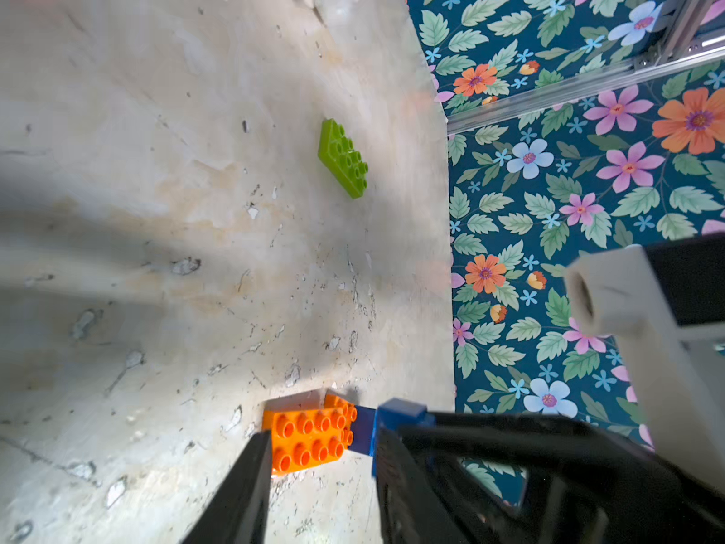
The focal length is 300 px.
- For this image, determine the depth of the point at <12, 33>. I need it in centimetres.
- Looks like 8.2cm.
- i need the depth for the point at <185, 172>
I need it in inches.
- It's about 5.2in away.
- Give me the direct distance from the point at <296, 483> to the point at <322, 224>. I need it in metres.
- Roughly 0.170m in a straight line.
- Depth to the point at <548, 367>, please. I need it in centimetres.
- 70.2cm or so.
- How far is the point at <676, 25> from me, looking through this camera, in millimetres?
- Close to 606mm.
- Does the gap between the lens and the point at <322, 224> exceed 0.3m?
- No
